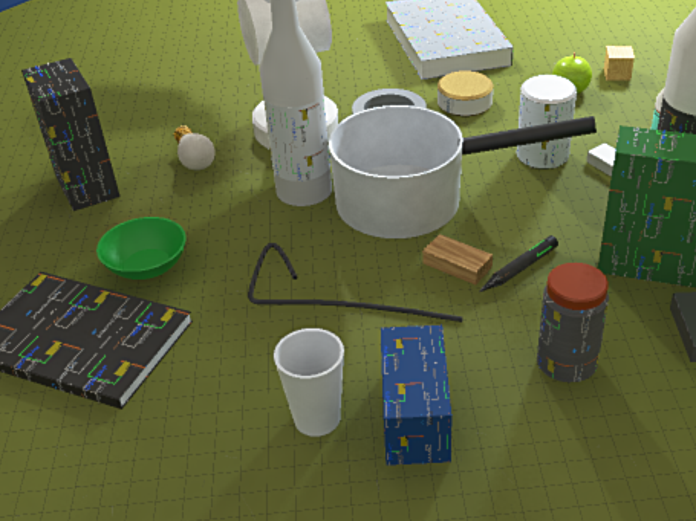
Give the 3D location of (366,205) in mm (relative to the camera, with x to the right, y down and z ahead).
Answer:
(23, -69, 1163)

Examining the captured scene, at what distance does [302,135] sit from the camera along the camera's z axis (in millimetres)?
1181

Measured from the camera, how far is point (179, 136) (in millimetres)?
1339

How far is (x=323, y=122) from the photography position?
119.6cm

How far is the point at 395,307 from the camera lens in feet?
3.526

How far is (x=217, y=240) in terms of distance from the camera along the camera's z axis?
1.203 m

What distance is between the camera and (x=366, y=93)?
1422 mm

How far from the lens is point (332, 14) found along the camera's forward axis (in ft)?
5.562

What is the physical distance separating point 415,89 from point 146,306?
605 millimetres

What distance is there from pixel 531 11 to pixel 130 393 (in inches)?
41.30

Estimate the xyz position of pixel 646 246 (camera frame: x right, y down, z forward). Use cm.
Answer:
(34.6, -1.6, 106.3)

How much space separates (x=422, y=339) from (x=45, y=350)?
0.421 m

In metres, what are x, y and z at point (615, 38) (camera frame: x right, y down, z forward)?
(0.456, -0.378, 1.569)

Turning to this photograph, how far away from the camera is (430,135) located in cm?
125.8

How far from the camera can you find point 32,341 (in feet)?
3.466
